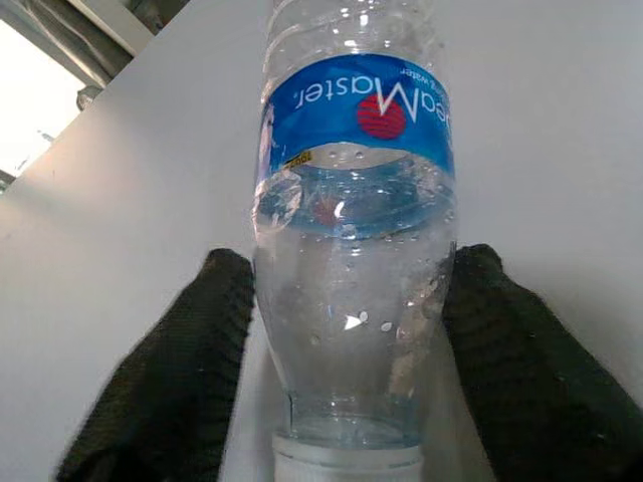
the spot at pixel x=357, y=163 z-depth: 9.6 centimetres
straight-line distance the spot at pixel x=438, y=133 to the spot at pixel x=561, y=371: 6.0 centimetres
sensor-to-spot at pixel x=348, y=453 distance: 7.8 centimetres
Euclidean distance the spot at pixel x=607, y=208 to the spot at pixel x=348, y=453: 7.7 centimetres
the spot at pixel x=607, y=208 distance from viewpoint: 9.0 centimetres
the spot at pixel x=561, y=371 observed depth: 6.1 centimetres
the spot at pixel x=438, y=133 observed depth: 10.0 centimetres
